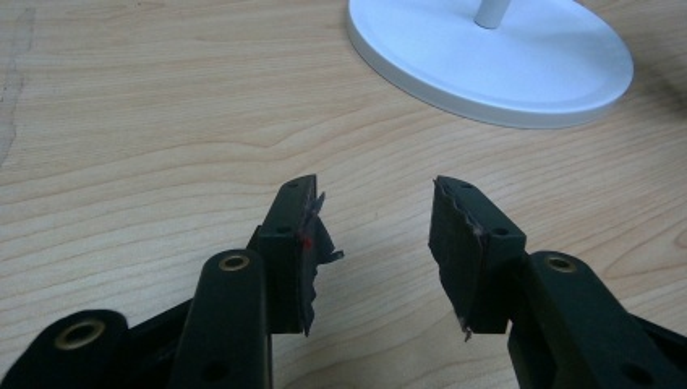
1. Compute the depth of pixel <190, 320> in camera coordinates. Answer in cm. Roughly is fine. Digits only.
6
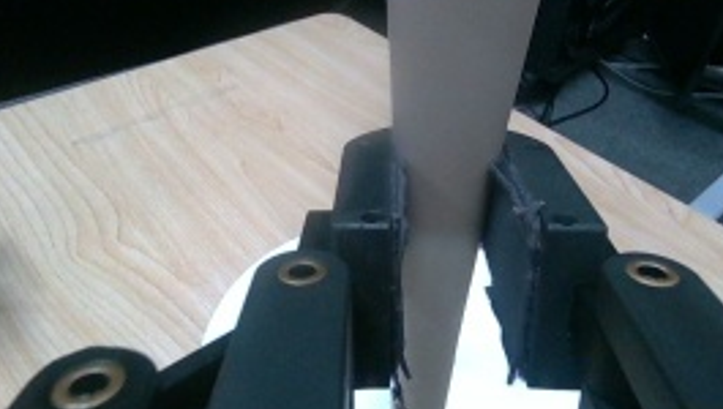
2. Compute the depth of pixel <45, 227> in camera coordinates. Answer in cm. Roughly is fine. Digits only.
40
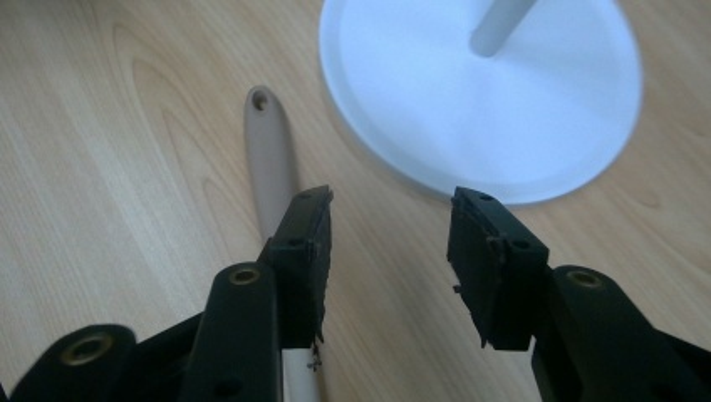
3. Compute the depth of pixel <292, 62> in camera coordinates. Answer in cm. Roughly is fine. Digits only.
23
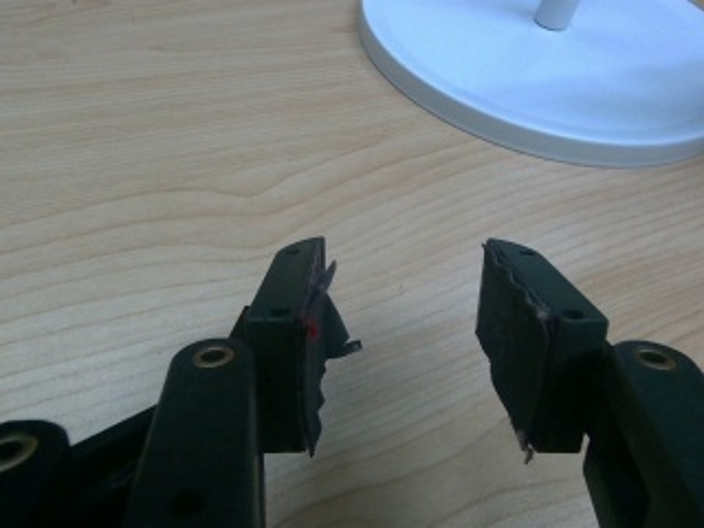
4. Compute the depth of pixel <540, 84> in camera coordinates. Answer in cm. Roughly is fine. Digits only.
22
